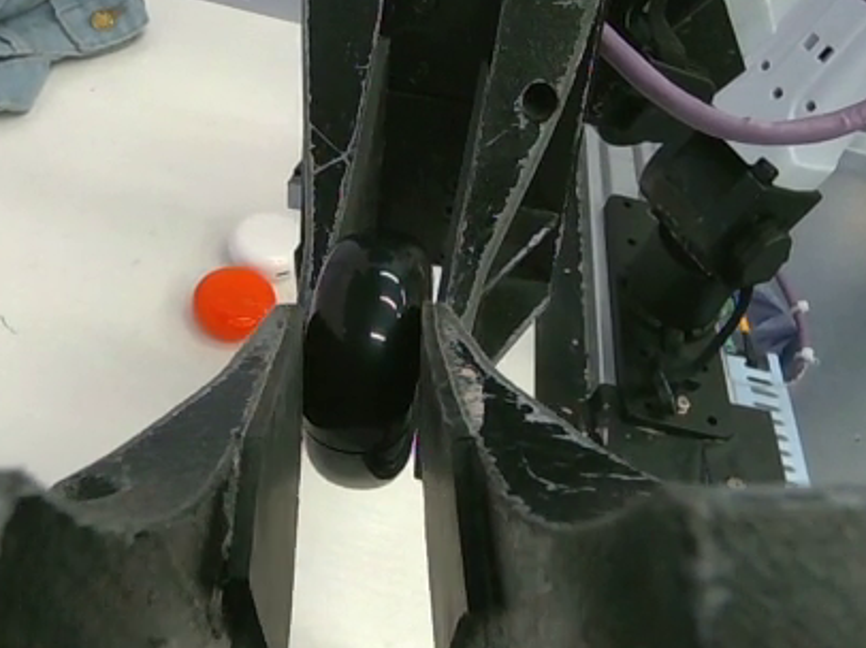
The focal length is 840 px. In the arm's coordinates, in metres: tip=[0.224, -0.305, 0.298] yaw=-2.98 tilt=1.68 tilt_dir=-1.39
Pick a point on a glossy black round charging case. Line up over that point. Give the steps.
Glossy black round charging case: at (361, 354)
Going straight down, the gripper lands at: (360, 321)
Offset right in the image: about -0.001 m
Offset up in the image: about -0.011 m
Image right, in the arm's axes = (cos(yaw), sin(yaw)) = (cos(-2.98), sin(-2.98)) = (-0.987, -0.161)
Image up, in the arm's axes = (-sin(yaw), cos(yaw)) = (0.161, -0.987)
Move = offset right * image right + offset up * image up = -0.001 * (-0.987, -0.161) + (-0.011) * (0.161, -0.987) = (-0.001, 0.011) m
Goal = tip + move = (0.224, -0.305) + (-0.001, 0.011) = (0.223, -0.294) m
Length of the move = sqrt((-0.001)^2 + 0.011^2) = 0.011 m
Lined up before moving (within 0.02 m)? 0.011 < 0.02, so yes
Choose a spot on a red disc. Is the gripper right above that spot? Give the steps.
Red disc: at (235, 303)
Going straight down, the gripper lands at: (360, 321)
Offset right in the image: about -0.036 m
Offset up in the image: about 0.216 m
Image right, in the arm's axes = (cos(yaw), sin(yaw)) = (cos(-2.98), sin(-2.98)) = (-0.987, -0.161)
Image up, in the arm's axes = (-sin(yaw), cos(yaw)) = (0.161, -0.987)
Move = offset right * image right + offset up * image up = -0.036 * (-0.987, -0.161) + 0.216 * (0.161, -0.987) = (0.070, -0.207) m
Goal = tip + move = (0.224, -0.305) + (0.070, -0.207) = (0.294, -0.512) m
Length of the move = sqrt(0.070^2 + (-0.207)^2) = 0.219 m
Lined up (within 0.02 m)? 0.219 >= 0.02, so no
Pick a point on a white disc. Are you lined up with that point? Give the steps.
White disc: at (261, 237)
Going straight down, the gripper lands at: (360, 321)
Offset right in the image: about -0.026 m
Offset up in the image: about 0.270 m
Image right, in the arm's axes = (cos(yaw), sin(yaw)) = (cos(-2.98), sin(-2.98)) = (-0.987, -0.161)
Image up, in the arm's axes = (-sin(yaw), cos(yaw)) = (0.161, -0.987)
Move = offset right * image right + offset up * image up = -0.026 * (-0.987, -0.161) + 0.270 * (0.161, -0.987) = (0.069, -0.262) m
Goal = tip + move = (0.224, -0.305) + (0.069, -0.262) = (0.293, -0.567) m
Length of the move = sqrt(0.069^2 + (-0.262)^2) = 0.271 m
Lined up (within 0.02 m)? 0.271 >= 0.02, so no
